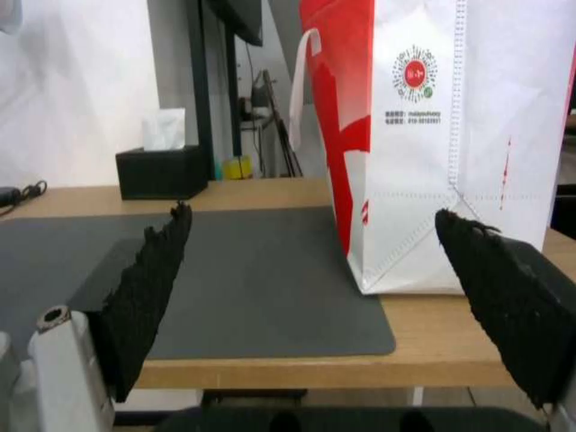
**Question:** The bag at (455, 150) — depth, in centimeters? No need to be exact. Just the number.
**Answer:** 32

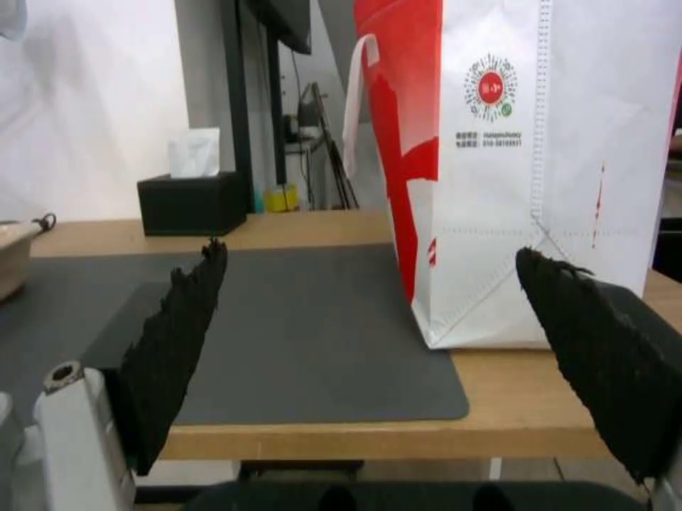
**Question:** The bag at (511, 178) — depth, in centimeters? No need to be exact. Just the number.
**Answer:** 32

